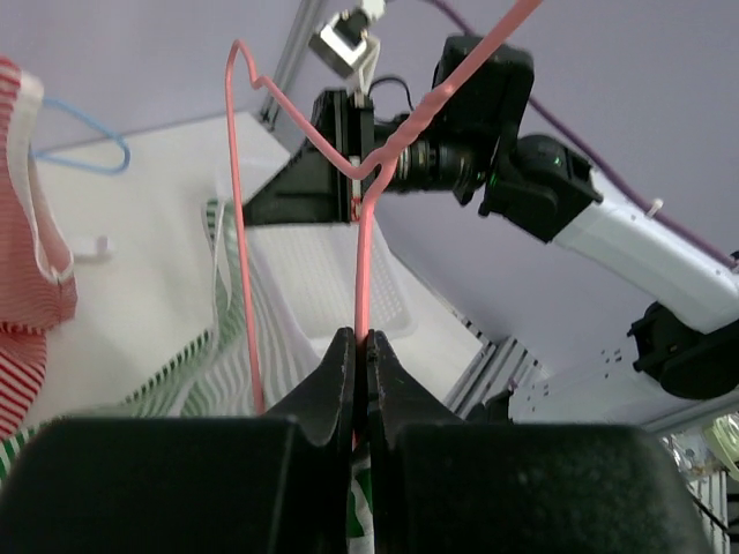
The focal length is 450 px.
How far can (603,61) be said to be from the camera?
647 mm

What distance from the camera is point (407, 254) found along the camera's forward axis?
1001mm

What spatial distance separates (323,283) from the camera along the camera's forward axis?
0.78 meters

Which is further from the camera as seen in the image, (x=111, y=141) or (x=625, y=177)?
(x=111, y=141)

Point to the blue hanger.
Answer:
(80,149)

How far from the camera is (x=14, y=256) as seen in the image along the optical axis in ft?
1.27

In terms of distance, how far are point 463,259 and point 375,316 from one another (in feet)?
0.92

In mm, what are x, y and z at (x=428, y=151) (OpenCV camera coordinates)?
(45, -102, 353)

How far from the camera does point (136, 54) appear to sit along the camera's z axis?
2.208 feet

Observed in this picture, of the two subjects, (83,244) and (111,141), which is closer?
(83,244)

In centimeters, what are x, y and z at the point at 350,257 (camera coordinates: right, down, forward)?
(-3.8, -4.3, 83.0)

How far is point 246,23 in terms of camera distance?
0.79 metres

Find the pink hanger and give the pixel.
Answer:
(360, 253)

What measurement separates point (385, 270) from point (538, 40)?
1.381ft

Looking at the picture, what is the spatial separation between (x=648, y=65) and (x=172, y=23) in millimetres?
698

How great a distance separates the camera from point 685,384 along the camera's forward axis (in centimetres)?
43.0

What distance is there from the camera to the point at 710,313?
390 millimetres

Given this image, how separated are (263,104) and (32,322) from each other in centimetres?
71.6

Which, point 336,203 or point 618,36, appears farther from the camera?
point 618,36
